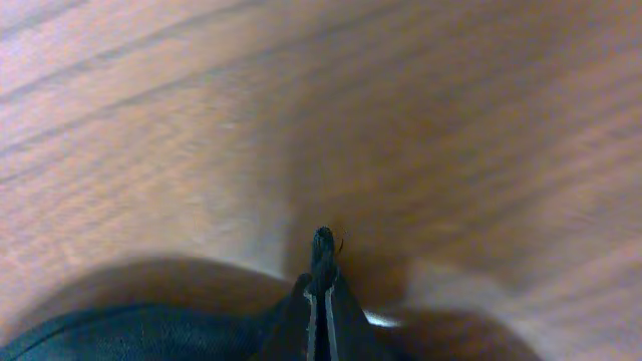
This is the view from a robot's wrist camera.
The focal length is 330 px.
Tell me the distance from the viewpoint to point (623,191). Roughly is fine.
Roughly 8 cm.
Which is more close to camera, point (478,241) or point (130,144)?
The closer one is point (478,241).
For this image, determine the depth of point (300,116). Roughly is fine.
Maybe 9 cm.
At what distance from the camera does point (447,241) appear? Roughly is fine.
9 cm or so.
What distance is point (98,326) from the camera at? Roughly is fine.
Its depth is about 12 cm.
